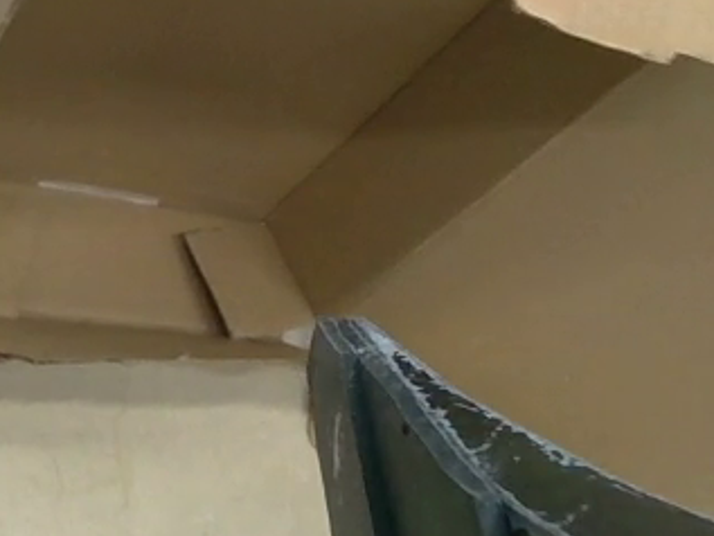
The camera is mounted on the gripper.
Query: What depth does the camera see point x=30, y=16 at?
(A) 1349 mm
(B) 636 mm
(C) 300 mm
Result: C
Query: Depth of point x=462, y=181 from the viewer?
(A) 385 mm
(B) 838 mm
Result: A
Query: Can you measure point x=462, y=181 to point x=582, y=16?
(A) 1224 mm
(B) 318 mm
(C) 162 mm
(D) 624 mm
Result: C
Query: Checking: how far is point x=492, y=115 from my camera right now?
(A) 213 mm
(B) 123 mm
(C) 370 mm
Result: C
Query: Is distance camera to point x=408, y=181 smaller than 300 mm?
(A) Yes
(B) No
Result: B
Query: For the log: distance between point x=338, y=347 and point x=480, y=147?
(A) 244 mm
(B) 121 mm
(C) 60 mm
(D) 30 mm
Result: A
